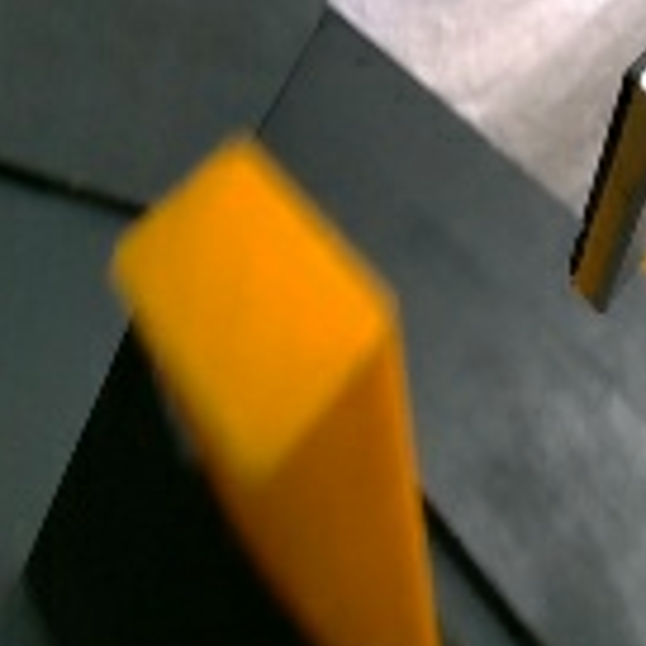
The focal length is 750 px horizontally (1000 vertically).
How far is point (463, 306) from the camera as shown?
0.464 metres

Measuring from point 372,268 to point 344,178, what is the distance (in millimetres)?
70

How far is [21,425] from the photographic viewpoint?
0.881 ft

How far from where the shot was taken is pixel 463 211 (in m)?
0.505

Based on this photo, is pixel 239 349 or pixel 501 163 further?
pixel 501 163

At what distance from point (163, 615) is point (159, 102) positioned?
1.103ft

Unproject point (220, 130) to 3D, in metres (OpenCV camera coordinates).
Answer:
(-0.071, -0.102, 0.524)

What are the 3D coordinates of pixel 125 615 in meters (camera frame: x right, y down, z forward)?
(-0.050, 0.055, 0.199)

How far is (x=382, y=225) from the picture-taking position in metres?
0.503

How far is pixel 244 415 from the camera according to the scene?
0.123 m

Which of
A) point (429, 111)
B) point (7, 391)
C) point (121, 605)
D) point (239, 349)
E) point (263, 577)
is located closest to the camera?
point (239, 349)

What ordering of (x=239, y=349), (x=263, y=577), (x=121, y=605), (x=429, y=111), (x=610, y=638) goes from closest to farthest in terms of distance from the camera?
1. (x=239, y=349)
2. (x=263, y=577)
3. (x=121, y=605)
4. (x=610, y=638)
5. (x=429, y=111)

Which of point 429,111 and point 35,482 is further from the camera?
point 429,111

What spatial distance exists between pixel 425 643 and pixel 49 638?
0.104 m

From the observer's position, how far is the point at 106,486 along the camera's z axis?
0.207 meters

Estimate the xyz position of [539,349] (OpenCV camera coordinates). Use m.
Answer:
(0.130, 0.012, 0.443)

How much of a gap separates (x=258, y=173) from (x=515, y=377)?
318 mm

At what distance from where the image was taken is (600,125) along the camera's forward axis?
585 mm

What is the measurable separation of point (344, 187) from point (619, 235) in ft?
1.354

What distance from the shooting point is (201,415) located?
128 millimetres

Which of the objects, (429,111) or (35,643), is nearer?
(35,643)

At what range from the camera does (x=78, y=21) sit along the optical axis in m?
0.433

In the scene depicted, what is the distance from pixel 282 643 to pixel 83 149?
319 mm
